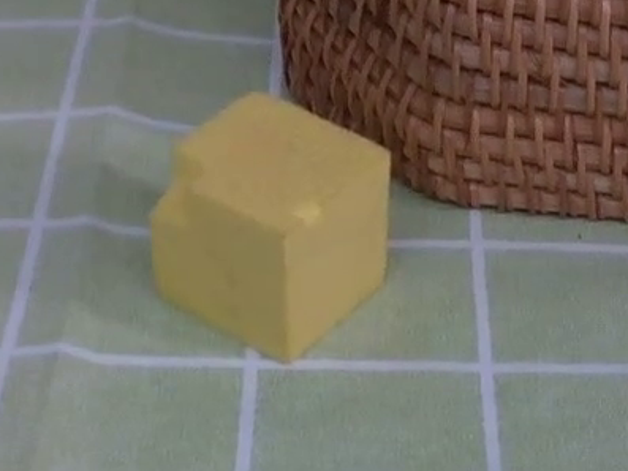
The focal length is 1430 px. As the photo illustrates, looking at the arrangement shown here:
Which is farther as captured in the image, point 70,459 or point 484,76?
point 484,76

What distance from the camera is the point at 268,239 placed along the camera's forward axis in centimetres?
27.5

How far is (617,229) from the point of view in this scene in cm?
32.8

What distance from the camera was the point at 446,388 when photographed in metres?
0.288

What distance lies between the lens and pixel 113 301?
12.07 inches

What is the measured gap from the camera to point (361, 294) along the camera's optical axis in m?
0.304

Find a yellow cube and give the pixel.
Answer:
(272, 218)

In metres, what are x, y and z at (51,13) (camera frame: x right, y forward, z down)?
(-0.067, 0.392, -0.057)

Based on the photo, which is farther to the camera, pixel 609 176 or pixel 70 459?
pixel 609 176

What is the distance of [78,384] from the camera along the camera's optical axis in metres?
0.288

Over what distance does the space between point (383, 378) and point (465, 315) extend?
0.026 m

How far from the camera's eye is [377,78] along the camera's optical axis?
32.9 cm

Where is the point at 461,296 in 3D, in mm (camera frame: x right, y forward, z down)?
(32, 309, 13)

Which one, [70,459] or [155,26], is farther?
[155,26]

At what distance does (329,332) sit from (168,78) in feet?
0.324

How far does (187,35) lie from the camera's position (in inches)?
15.14

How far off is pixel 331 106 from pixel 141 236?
0.189 feet

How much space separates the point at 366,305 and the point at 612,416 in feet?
0.194
